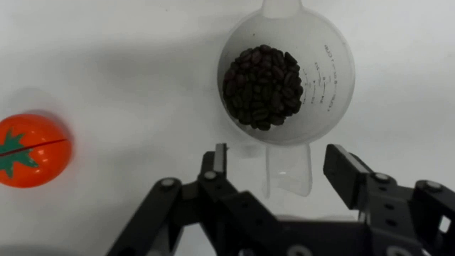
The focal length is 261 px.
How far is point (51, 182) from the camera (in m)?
0.248
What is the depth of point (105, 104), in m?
0.246
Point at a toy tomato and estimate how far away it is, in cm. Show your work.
Location: (39, 153)
Opposite edges: (36, 114), (36, 186)
Size in pixels = 186 - 114 = 72 px
Physical size ≈ 5.9 cm
Depth = focal length * physical size / size in pixels = 261 * 5.9 / 72 = 21.4 cm
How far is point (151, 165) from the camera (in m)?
0.249
